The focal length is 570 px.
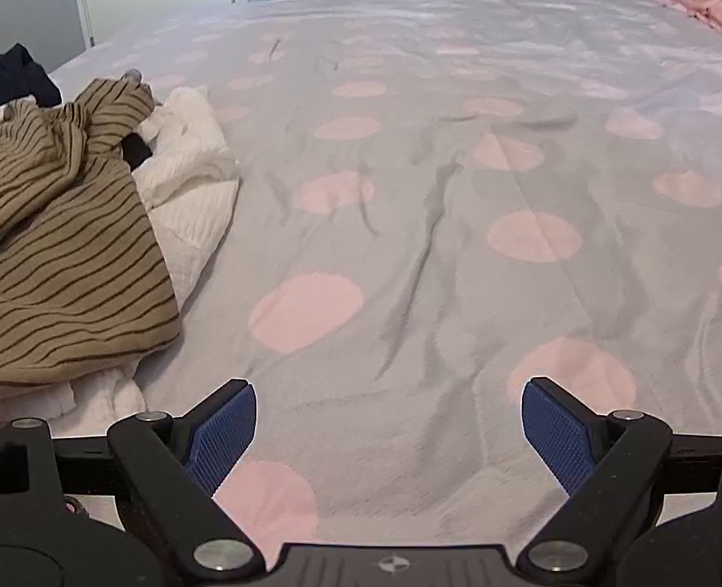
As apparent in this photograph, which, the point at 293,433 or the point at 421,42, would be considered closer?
the point at 293,433

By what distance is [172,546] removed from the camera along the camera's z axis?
0.211 feet

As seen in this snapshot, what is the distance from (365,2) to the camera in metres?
1.30

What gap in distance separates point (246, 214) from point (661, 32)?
101.0 centimetres

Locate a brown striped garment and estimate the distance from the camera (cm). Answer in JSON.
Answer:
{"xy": [8, 263], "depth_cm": 31.2}

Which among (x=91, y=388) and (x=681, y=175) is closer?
(x=91, y=388)

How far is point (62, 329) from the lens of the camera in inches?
11.01

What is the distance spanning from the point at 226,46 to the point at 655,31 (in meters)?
0.88

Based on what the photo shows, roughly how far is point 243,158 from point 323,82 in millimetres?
256

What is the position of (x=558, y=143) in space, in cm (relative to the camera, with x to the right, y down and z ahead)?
(20.0, -15.1, 54.2)

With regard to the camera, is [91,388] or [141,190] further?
[141,190]

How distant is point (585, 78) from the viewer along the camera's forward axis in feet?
2.37

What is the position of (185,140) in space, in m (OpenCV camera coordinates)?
(-0.157, -0.133, 0.477)

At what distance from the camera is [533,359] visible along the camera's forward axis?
0.31 metres

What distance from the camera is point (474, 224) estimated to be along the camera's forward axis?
16.84 inches

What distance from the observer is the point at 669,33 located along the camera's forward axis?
38.44 inches

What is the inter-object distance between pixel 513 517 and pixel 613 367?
113mm

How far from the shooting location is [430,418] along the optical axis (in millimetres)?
285
